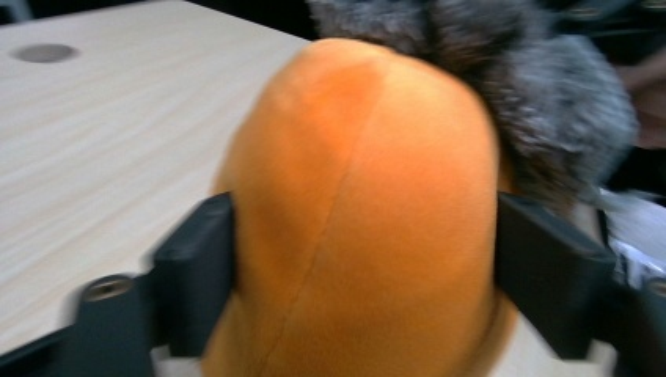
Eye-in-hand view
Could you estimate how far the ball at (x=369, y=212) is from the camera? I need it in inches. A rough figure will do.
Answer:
3 in
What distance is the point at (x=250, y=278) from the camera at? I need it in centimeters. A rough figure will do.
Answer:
8 cm
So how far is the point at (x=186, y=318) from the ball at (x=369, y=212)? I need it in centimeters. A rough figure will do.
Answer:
4 cm
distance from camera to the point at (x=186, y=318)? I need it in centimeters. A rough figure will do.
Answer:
7 cm
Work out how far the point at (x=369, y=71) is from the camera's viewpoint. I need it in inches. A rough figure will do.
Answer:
3 in
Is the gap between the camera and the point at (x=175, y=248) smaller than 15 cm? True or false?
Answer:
true
